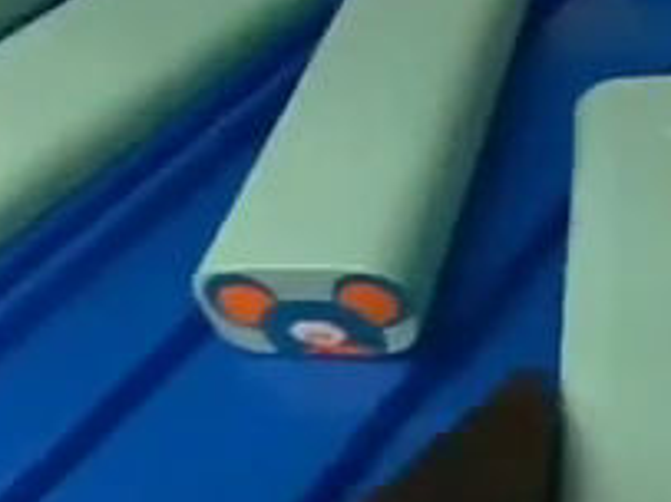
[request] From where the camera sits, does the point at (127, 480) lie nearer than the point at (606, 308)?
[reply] no
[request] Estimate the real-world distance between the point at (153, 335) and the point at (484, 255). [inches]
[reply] 1.5in
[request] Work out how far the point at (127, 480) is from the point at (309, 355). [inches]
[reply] 0.9in
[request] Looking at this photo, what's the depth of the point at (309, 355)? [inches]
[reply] 4.9in
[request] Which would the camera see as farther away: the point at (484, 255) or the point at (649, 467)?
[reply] the point at (484, 255)
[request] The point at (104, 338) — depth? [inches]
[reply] 5.2in
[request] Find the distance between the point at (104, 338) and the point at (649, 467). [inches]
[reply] 2.7in
